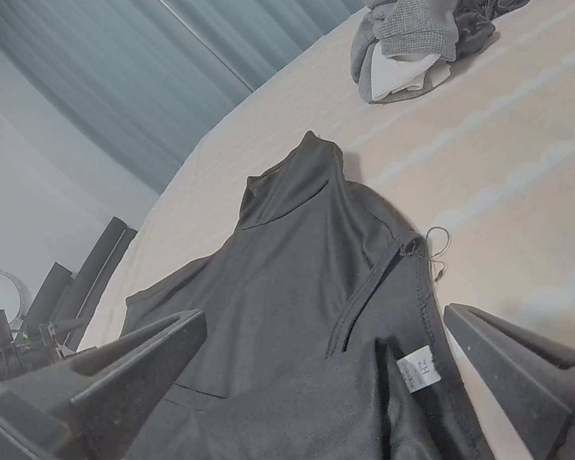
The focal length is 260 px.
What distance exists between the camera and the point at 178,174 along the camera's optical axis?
1.287m

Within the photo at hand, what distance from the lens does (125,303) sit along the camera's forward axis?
63.6cm

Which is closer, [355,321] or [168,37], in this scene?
[355,321]

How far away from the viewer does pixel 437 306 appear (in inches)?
5.43

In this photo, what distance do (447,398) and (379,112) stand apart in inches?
11.49

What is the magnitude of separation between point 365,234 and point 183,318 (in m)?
0.148

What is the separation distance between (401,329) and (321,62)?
74.0 cm

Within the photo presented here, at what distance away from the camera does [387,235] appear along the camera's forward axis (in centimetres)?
18.4

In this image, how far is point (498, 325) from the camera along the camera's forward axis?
68 millimetres

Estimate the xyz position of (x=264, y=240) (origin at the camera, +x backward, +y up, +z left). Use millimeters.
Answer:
(-302, -12, 26)

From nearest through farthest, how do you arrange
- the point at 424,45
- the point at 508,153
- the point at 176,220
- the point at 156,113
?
1. the point at 508,153
2. the point at 424,45
3. the point at 176,220
4. the point at 156,113

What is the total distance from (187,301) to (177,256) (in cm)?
18.3

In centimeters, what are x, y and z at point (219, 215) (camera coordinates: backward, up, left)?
(-47.5, 2.4, 12.5)

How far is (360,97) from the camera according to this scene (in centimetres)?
34.4

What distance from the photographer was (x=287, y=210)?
0.967ft

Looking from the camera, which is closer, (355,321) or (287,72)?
(355,321)

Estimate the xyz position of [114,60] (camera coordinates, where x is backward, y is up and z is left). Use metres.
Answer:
(-1.459, 1.141, 1.288)

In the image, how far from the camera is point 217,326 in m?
0.280

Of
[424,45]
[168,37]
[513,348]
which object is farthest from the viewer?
[168,37]

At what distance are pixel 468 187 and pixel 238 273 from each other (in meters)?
0.251

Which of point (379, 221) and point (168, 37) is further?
point (168, 37)

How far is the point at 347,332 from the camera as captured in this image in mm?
169

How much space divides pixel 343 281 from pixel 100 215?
2.601m
